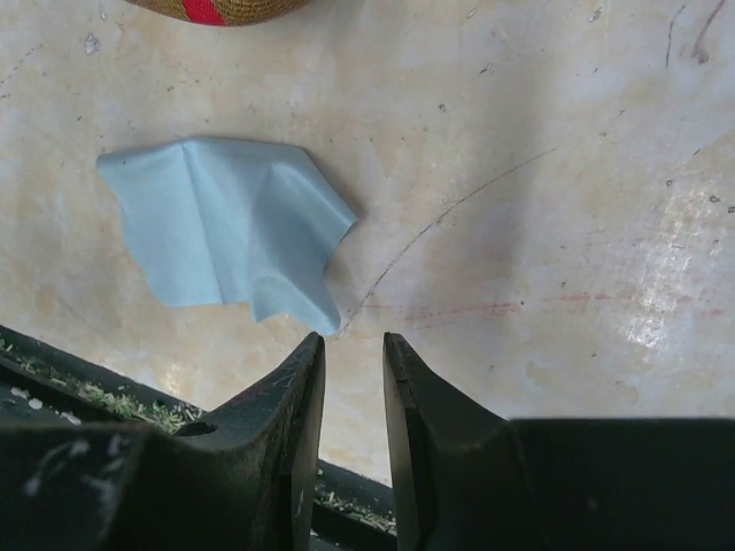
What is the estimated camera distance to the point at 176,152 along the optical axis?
7.53 inches

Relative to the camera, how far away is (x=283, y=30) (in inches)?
6.53

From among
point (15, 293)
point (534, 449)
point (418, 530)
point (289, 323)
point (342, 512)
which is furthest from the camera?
point (15, 293)

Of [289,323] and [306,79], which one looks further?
[289,323]

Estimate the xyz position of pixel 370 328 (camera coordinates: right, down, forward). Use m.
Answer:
(0.001, 0.020, 0.181)

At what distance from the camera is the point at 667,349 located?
0.469ft

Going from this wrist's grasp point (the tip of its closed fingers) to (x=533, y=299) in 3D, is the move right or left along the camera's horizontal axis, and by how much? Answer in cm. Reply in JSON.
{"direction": "right", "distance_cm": 6.1}

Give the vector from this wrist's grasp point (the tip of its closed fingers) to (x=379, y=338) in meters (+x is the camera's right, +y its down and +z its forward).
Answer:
(0.009, 0.003, 0.032)

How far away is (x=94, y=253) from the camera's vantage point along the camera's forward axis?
0.231 m

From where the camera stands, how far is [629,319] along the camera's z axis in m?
0.145

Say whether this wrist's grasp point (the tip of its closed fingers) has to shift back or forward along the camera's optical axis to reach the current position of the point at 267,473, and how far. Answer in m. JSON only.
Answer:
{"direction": "back", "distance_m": 0.090}

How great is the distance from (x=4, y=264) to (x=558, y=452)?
1.059 feet

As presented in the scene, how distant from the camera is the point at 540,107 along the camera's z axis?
14.1 cm

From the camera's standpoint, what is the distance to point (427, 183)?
159mm

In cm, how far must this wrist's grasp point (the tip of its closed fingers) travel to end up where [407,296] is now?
3.3

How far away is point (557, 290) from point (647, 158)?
4.8 centimetres

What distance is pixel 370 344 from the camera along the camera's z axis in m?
0.183

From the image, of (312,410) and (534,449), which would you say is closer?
(534,449)

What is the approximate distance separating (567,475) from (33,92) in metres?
0.281

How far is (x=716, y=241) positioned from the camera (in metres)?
0.132

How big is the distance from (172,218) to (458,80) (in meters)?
0.137

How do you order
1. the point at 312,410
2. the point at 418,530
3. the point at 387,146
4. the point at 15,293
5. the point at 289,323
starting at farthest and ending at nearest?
the point at 15,293 → the point at 289,323 → the point at 387,146 → the point at 312,410 → the point at 418,530

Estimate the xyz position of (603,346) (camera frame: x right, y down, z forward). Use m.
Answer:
(0.079, 0.022, 0.150)

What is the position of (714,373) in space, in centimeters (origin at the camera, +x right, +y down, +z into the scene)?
(10.9, 3.0, 14.0)

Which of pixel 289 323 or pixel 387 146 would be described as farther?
pixel 289 323

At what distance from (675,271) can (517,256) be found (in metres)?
0.047

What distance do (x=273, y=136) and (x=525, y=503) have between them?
16.7cm
